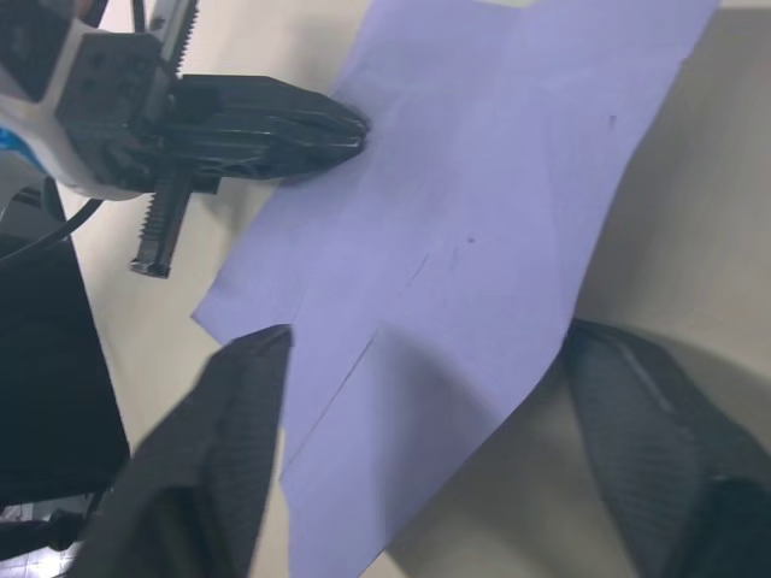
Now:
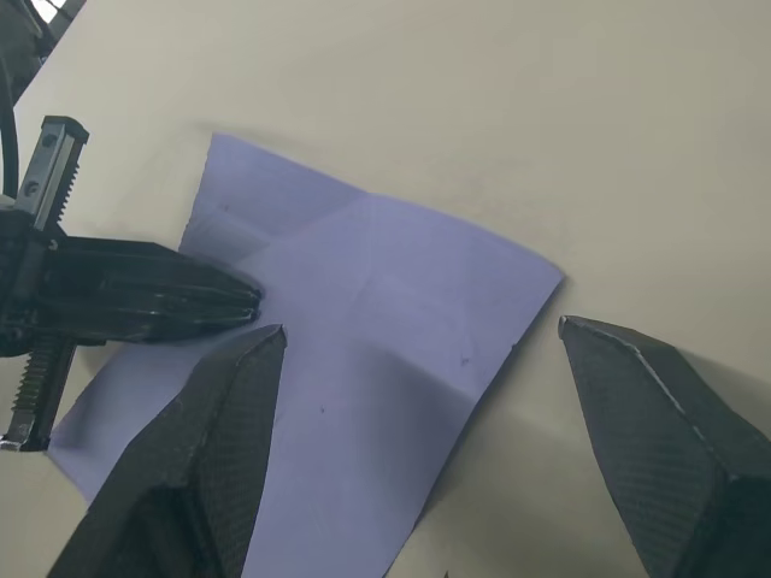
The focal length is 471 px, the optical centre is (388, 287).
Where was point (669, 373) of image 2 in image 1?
on the gripper
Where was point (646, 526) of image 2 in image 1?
on the gripper
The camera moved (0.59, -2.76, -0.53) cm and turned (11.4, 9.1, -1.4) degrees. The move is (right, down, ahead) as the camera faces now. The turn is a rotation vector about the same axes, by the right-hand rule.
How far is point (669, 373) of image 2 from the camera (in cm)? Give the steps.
In image 1: it moves with the camera, so can't triangulate
Depth by eye ≈ 7.0 cm
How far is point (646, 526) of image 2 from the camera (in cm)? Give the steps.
In image 1: it moves with the camera, so can't triangulate
Depth by eye ≈ 7.1 cm
